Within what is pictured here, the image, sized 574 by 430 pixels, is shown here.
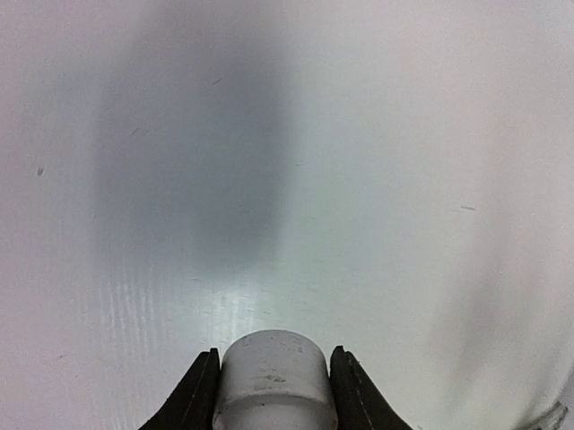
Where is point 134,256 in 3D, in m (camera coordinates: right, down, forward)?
(-0.079, 0.026, 0.153)

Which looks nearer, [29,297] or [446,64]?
[29,297]

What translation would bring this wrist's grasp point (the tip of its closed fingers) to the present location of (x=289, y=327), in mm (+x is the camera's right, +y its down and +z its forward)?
(6, 21, 85)

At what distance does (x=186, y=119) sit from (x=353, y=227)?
115 mm

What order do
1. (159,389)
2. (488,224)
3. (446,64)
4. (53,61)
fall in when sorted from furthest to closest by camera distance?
(488,224) > (446,64) > (159,389) > (53,61)

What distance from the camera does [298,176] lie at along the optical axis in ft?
0.554

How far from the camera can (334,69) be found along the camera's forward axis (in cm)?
16.6

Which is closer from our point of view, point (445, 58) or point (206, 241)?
point (206, 241)

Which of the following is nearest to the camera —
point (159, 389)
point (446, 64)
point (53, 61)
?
point (53, 61)

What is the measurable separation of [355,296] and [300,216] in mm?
66

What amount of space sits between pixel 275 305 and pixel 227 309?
2.9 centimetres

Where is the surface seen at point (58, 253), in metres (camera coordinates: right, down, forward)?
(-0.126, 0.025, 0.142)

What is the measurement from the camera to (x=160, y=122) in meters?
0.148

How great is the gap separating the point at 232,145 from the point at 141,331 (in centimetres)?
12.0

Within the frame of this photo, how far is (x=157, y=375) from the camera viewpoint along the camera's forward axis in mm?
163

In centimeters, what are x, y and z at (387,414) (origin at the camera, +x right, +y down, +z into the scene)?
(2.5, 4.8, 5.7)

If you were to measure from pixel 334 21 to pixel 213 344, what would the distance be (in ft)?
0.692

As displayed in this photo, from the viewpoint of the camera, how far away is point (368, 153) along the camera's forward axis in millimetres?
177

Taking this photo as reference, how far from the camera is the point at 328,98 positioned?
0.167 meters

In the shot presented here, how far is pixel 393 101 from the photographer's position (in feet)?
0.581

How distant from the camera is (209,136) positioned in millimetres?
155

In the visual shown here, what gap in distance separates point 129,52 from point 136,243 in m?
0.105

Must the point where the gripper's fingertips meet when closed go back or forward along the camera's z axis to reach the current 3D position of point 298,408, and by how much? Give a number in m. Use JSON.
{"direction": "back", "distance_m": 0.025}

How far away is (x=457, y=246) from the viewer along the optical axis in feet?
0.669

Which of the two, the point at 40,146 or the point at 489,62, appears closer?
the point at 40,146

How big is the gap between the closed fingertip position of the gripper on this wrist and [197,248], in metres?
0.086

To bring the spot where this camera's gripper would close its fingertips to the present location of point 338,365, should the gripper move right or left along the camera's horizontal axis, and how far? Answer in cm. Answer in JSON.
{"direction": "right", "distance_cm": 1.8}
